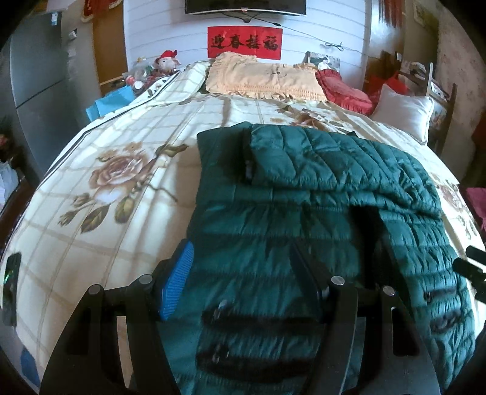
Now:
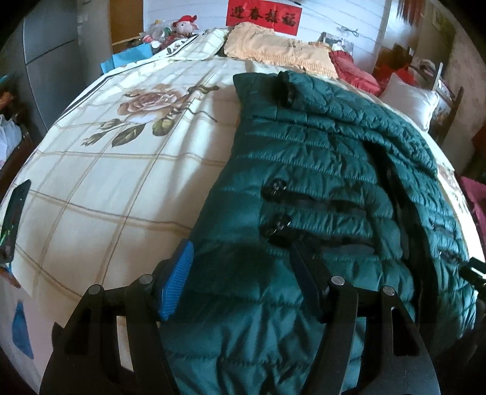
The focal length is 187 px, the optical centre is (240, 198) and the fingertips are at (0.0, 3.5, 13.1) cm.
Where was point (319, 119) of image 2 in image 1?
[288, 194]
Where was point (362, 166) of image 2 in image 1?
[339, 255]
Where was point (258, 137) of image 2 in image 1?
[209, 237]
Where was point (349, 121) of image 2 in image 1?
[328, 190]
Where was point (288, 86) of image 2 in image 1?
[246, 157]
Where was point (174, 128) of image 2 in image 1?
[134, 213]
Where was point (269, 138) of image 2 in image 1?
[221, 237]
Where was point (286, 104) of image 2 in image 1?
[245, 181]
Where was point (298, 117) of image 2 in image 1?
[261, 195]
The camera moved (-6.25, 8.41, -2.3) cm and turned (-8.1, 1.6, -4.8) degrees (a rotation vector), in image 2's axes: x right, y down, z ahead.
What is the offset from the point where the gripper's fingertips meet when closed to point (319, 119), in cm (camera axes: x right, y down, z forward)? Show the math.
In image 1: (288, 194)
Lens distortion: too large to triangulate
Estimated depth: about 23.7 cm
Right of the camera: about 11.5 cm
Down from the camera: about -11.5 cm
From the fingertips = (right, down, depth) - fingertips = (11.5, -11.5, 23.7) - (0.0, 3.5, 13.1) = (11.5, -15.0, 10.6) cm
Between the fingers? no
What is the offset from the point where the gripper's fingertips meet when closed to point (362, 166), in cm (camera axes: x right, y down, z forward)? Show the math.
In image 1: (339, 255)
Lens distortion: too large to triangulate
Estimated depth: about 20.0 cm
Right of the camera: about 15.6 cm
Down from the camera: about -4.1 cm
From the fingertips = (right, down, depth) - fingertips = (15.6, -4.1, 20.0) - (0.0, 3.5, 13.1) = (15.6, -7.6, 6.9) cm
Between the fingers? no
